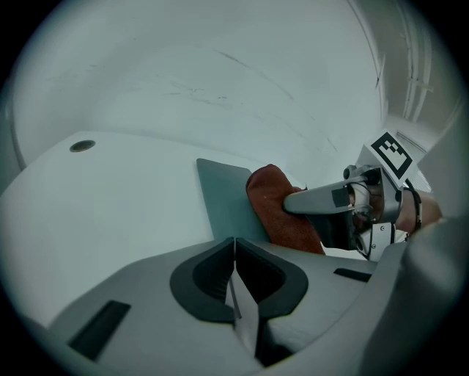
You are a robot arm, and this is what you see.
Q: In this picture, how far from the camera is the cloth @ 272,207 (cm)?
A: Depth: 14.1cm.
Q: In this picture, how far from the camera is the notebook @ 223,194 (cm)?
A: Depth: 20.2cm.
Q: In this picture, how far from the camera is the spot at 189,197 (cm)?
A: Depth: 17.5cm.
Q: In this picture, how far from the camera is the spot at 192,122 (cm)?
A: Depth: 31.8cm.
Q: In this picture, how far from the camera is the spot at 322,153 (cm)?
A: Depth: 67.0cm.
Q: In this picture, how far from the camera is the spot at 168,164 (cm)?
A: Depth: 21.7cm.
